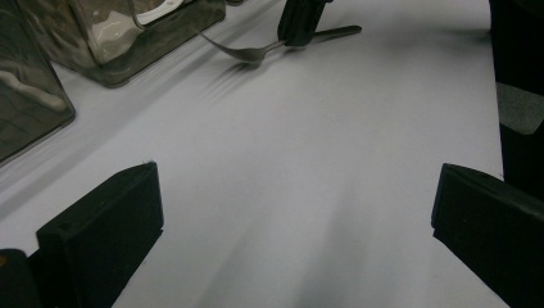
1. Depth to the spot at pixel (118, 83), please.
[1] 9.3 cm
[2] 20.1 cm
2
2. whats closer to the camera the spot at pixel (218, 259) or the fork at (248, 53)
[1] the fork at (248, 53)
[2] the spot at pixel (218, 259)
2
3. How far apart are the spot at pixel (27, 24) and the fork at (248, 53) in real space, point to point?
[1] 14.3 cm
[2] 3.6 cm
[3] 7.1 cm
1
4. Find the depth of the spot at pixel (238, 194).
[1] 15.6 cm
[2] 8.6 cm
1
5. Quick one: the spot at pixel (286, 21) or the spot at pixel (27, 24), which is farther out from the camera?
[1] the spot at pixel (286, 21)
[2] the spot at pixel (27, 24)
1
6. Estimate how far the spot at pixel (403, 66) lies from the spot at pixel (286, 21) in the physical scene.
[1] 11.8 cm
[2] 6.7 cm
1
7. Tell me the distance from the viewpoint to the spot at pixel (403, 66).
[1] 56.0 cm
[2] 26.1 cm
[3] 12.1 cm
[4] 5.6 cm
2
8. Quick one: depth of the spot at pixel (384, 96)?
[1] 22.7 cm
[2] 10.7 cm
1
